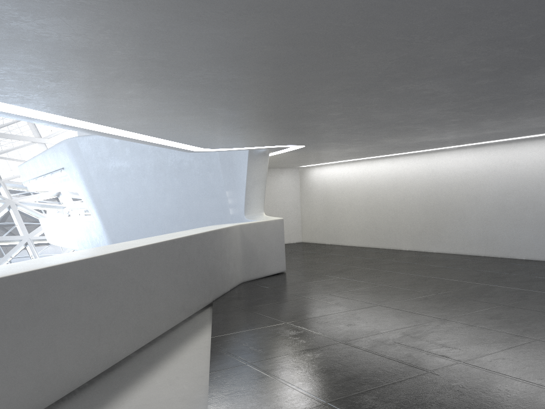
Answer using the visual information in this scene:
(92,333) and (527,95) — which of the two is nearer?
(92,333)

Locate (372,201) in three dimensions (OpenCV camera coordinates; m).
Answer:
(4.35, -0.12, 22.89)

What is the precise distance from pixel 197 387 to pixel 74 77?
4203mm

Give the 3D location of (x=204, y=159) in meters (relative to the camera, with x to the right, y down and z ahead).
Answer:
(-2.72, -1.81, 21.27)

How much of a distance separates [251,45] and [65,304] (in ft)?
13.6

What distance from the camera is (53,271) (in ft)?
21.8

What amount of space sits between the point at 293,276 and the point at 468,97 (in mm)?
8334

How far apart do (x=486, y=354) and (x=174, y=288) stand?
5.71 meters

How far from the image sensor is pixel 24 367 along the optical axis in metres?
6.04

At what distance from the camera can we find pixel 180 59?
5458mm

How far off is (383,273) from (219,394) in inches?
385

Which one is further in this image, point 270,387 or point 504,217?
point 504,217

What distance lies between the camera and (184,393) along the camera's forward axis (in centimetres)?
685

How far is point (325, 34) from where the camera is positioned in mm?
5010

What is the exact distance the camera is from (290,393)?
21.1 feet

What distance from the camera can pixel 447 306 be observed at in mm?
10745

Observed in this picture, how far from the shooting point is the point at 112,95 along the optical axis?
6.88 metres

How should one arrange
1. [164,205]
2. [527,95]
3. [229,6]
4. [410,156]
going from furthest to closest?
[164,205] > [410,156] > [527,95] > [229,6]

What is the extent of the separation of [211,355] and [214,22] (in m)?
5.38

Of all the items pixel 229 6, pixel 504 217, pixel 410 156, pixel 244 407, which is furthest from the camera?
pixel 410 156

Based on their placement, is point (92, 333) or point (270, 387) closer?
point (270, 387)

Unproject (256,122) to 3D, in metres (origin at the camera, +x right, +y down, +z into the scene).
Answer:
(-0.31, -1.56, 10.09)

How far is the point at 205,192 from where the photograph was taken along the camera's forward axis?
21.3m
